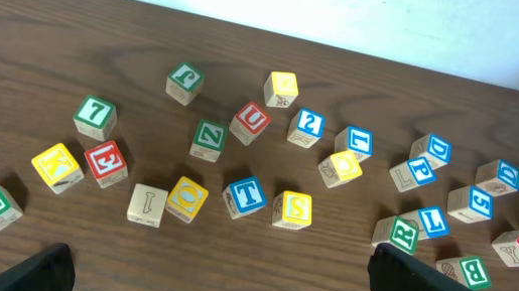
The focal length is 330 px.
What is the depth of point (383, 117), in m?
0.427
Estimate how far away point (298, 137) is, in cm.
36.8
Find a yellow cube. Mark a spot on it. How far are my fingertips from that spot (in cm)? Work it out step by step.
Where the fingertips would meet: at (215, 263), depth ≈ 9.5 cm
Yellow cube: at (186, 198), depth ≈ 30.0 cm
Forward = object depth - fingertip depth = 30.0 - 9.5 = 20.5 cm
Right of the fingertips ≈ -2.9 cm
Down from the fingertips ≈ 1.3 cm
Straight-line distance = √(forward² + right² + down²) = √(20.5² + (-2.9)² + 1.3²) = 20.7 cm
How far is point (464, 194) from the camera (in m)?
0.376
